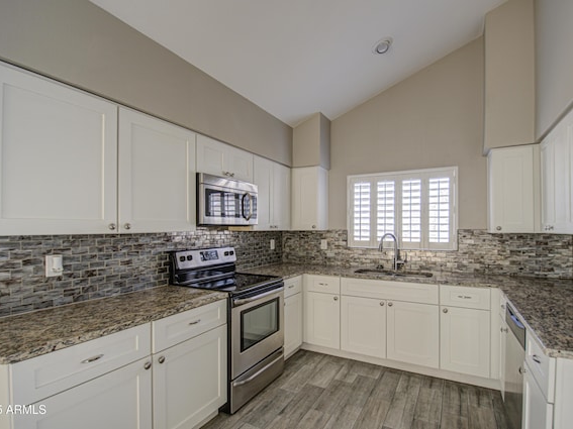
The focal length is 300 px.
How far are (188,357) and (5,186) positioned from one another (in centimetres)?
134

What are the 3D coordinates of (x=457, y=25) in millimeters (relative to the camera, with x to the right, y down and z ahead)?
(1592, -1758, 2773)

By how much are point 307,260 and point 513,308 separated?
236 cm

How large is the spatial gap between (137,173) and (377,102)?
110 inches

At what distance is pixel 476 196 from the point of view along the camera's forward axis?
120 inches

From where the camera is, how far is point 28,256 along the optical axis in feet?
5.79

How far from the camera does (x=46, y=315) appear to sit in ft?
5.55

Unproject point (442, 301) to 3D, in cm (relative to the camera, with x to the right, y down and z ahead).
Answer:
(141, 78, 269)

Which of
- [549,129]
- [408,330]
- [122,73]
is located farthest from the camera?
[408,330]

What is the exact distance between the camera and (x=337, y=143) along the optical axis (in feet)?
12.6

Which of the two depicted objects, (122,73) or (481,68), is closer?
(122,73)

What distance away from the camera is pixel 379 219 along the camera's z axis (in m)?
3.53

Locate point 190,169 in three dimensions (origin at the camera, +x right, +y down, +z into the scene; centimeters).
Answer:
(-74, -35, 241)

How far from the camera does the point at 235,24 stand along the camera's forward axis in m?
2.18

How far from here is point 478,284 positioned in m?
2.56

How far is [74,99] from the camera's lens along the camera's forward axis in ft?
5.52

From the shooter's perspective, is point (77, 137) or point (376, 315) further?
point (376, 315)

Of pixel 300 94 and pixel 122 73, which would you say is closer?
pixel 122 73

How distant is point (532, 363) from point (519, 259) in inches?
68.6

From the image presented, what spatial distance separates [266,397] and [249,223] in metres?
1.49

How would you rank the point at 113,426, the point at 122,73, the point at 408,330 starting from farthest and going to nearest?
the point at 408,330
the point at 122,73
the point at 113,426

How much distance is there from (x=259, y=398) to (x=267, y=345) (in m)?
0.40

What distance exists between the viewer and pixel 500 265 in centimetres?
292
